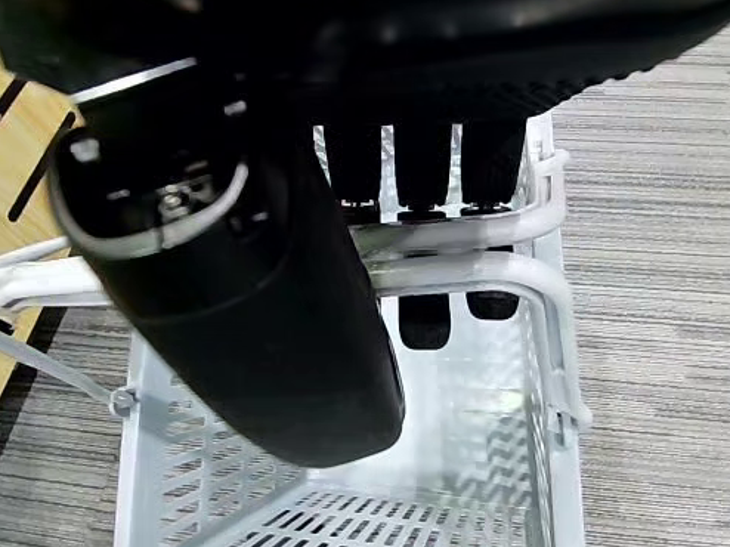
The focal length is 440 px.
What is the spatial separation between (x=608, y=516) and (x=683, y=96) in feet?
2.62

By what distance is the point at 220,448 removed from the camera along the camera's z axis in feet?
1.04

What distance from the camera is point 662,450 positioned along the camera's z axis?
0.56 metres

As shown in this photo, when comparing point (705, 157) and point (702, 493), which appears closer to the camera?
point (702, 493)

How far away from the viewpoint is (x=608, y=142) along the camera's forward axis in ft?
2.68

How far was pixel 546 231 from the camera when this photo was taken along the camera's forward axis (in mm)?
116

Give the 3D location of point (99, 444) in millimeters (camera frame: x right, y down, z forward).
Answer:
(-372, 239, 655)

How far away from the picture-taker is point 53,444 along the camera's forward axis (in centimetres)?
66.1

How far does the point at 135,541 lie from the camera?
0.870ft

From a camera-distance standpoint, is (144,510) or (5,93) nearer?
(144,510)

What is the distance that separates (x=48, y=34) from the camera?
2.09 inches

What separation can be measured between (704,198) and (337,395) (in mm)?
886

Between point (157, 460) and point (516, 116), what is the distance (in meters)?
0.29

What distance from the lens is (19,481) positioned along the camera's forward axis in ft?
2.11

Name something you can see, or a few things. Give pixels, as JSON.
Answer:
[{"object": "basket handle", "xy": [470, 271]}]

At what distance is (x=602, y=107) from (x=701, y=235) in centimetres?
32.8

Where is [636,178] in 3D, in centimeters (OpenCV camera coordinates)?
(48.4, -17.1, 76.8)

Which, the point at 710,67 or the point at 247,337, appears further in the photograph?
the point at 710,67
